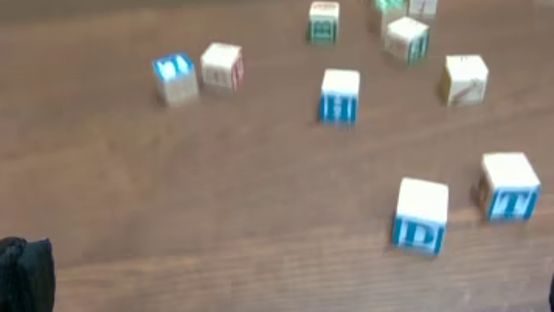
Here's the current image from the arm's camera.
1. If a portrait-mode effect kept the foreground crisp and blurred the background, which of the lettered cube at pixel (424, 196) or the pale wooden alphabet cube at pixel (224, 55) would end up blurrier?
the pale wooden alphabet cube
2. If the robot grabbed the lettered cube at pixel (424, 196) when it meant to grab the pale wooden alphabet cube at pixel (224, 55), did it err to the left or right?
right
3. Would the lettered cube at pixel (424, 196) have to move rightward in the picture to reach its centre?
no
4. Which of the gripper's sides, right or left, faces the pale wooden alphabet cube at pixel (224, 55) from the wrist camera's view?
left
